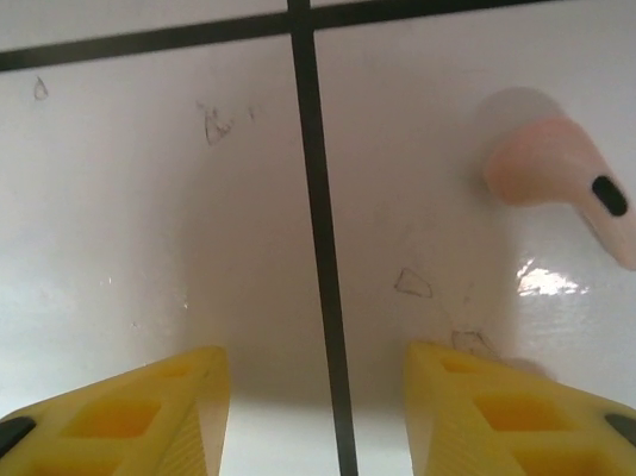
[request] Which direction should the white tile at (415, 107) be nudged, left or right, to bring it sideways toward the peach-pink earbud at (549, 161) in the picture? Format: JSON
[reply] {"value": "right"}
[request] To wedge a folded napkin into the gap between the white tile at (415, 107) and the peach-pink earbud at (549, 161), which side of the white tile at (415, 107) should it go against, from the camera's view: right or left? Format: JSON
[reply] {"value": "right"}
